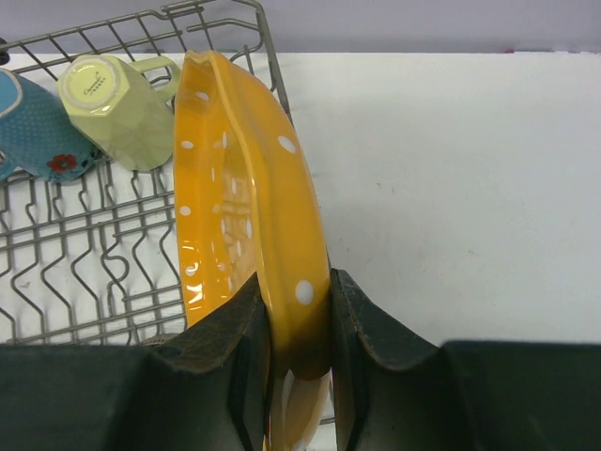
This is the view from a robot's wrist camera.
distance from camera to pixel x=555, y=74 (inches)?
18.3
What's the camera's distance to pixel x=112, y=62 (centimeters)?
35.2
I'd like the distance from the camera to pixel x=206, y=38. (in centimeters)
46.0
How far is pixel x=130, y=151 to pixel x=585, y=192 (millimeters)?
478
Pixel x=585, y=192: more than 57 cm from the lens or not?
No.
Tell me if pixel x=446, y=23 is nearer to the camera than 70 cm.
Yes.
